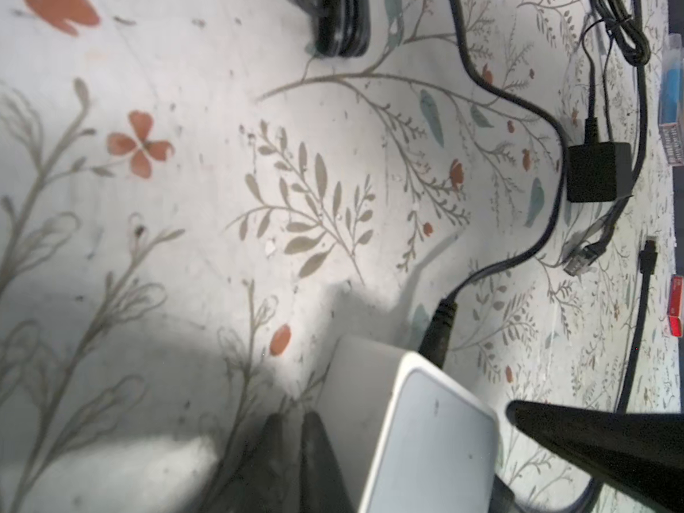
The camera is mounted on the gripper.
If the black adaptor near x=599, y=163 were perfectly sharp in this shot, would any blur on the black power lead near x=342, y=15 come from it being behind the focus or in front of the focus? in front of the focus
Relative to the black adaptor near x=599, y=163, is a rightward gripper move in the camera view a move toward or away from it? toward
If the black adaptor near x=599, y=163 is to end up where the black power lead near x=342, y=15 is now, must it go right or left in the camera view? left
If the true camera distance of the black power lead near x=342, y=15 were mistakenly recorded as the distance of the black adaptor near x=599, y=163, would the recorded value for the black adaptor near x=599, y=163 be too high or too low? too low
